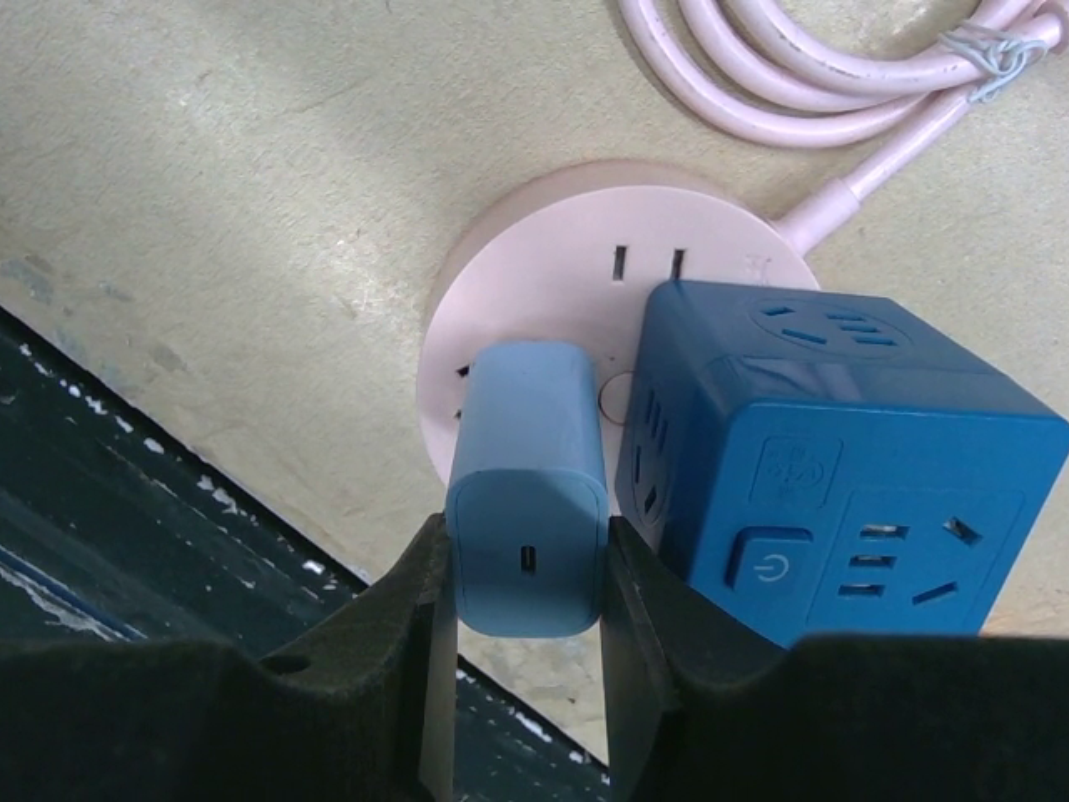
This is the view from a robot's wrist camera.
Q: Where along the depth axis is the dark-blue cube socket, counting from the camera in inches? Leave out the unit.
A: 4.4
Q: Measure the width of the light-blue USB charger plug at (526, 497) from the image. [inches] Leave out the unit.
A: 1.0
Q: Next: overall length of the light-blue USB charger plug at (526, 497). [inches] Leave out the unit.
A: 2.3
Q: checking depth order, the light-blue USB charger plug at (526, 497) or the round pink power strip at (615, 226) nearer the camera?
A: light-blue USB charger plug
